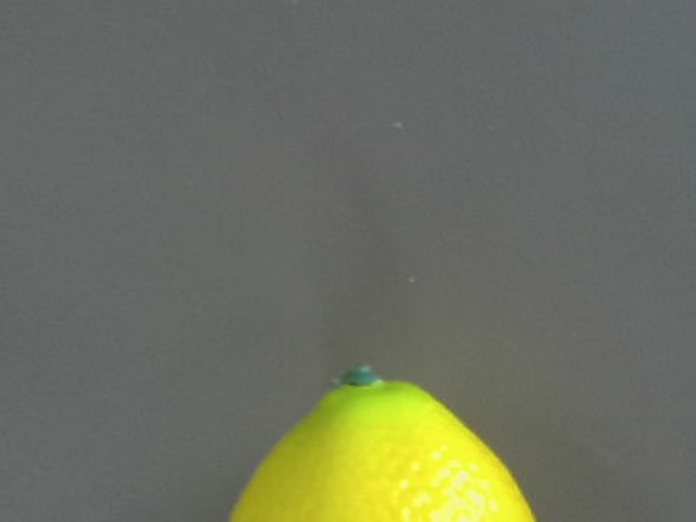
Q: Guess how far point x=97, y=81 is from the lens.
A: 16.4 cm
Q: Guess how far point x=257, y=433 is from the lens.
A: 16.9 cm
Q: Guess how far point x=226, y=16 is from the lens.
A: 16.1 cm
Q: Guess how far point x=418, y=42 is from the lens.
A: 16.0 cm
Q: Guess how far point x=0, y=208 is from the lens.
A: 16.7 cm
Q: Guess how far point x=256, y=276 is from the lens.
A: 16.6 cm
